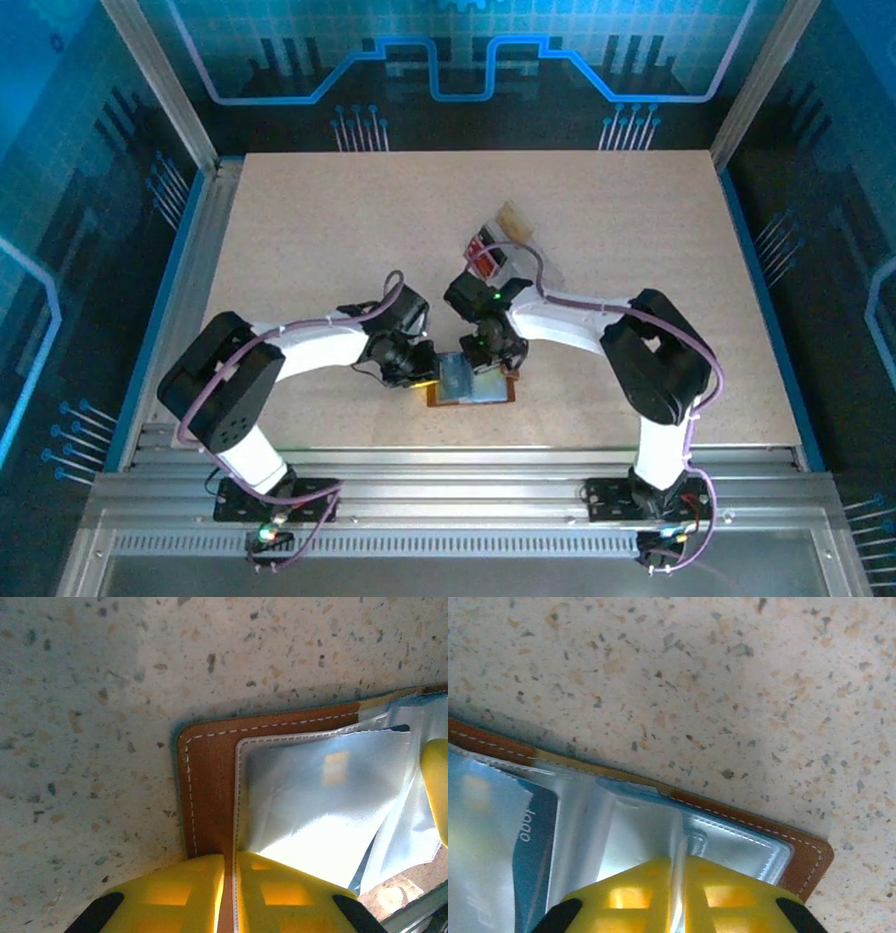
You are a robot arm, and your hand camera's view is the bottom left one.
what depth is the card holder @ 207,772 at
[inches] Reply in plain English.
The card holder @ 207,772 sits 3.0 inches from the camera.
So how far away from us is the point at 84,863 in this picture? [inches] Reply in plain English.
In this image, the depth of the point at 84,863 is roughly 2.8 inches.
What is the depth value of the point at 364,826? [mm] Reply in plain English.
Seen from the camera, the point at 364,826 lies at a depth of 113 millimeters.
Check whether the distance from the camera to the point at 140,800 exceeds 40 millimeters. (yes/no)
yes
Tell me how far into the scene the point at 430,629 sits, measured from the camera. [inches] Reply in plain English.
From where the picture was taken, the point at 430,629 is about 3.7 inches away.
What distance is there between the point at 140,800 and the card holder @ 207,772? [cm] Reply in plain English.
The segment joining the point at 140,800 and the card holder @ 207,772 has a length of 1.9 centimeters.
